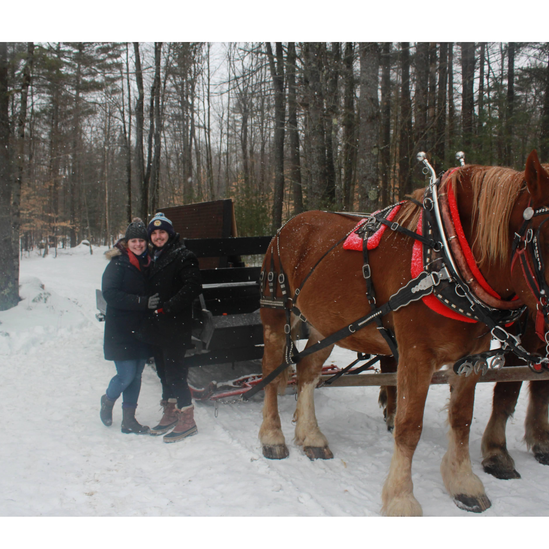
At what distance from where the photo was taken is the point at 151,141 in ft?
39.8

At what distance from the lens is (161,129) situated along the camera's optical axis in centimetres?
1450

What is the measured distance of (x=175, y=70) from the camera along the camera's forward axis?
13187 mm

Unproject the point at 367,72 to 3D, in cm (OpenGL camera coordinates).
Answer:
(125, 271, -594)

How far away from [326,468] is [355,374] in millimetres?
841

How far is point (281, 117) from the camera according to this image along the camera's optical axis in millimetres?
12503

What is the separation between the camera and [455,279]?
6.95 ft

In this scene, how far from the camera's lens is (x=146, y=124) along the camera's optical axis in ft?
60.7

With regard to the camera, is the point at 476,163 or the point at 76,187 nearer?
the point at 476,163

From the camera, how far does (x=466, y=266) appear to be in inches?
82.6

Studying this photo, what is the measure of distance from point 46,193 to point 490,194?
20258 mm

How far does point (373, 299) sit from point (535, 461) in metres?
1.77

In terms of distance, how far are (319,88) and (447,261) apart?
20.0ft

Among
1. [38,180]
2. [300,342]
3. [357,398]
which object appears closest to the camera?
[357,398]

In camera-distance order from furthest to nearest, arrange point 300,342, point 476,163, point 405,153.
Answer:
point 405,153 > point 476,163 > point 300,342

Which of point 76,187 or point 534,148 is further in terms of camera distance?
point 76,187

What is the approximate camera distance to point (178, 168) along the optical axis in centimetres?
2257

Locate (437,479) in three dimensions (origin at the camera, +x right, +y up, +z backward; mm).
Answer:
(1060, -1333, -2830)

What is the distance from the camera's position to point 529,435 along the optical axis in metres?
3.10

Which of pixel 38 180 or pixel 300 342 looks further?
pixel 38 180

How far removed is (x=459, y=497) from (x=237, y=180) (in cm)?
958

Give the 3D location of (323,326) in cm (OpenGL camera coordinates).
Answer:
(34, -36, -305)

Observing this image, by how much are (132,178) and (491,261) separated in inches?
1179
